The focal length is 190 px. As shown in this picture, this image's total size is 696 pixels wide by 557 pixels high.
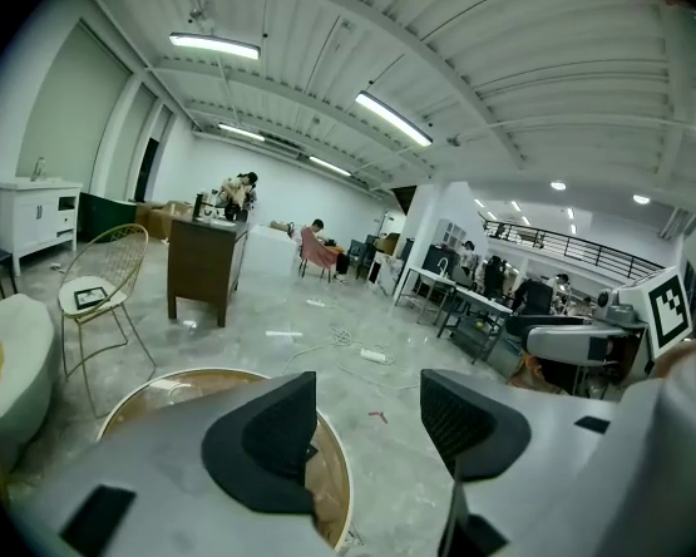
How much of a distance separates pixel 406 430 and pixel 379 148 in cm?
446.6

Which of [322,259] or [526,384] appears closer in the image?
[526,384]

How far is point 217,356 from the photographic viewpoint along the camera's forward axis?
1045mm

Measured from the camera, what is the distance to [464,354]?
208.4cm

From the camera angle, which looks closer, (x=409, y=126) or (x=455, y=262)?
(x=409, y=126)

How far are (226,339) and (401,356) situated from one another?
150.9 centimetres

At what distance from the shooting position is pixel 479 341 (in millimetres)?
2020

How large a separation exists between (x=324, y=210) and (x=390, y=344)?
4.398 m

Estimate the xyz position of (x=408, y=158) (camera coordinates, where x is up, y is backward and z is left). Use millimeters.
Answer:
(2303, -3159, -1100)

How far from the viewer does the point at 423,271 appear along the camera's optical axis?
2.951m

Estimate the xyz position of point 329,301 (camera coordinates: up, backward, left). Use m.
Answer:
(-0.311, -2.532, 0.254)

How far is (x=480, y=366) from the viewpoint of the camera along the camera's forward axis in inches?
72.46

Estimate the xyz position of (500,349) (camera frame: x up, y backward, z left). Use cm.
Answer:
(-92.8, -191.3, -196.6)

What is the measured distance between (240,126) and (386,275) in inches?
188.92

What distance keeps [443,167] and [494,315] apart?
298.2cm

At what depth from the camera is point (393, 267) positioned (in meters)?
3.622

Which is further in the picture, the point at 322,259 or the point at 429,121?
the point at 322,259

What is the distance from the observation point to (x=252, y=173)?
2.624m

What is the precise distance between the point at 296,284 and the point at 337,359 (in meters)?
1.655

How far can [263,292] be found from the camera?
2166 millimetres

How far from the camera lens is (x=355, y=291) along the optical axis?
11.034 ft

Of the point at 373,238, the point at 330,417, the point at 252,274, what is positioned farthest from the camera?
the point at 373,238

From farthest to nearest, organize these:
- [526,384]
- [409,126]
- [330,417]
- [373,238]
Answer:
[373,238], [409,126], [526,384], [330,417]
